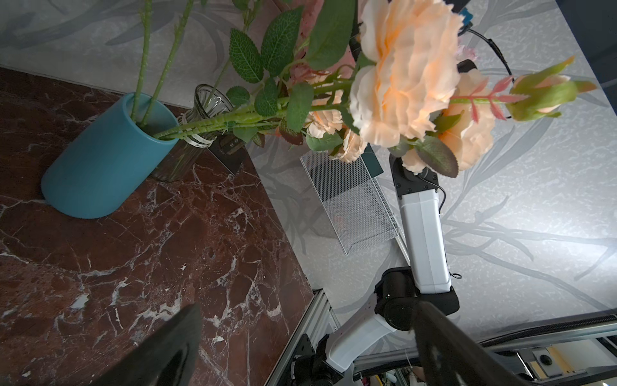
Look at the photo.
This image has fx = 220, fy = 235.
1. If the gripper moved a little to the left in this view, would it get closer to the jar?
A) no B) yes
B
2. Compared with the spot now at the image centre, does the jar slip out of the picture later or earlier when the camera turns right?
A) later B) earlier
B
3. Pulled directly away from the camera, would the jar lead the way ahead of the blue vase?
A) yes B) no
A
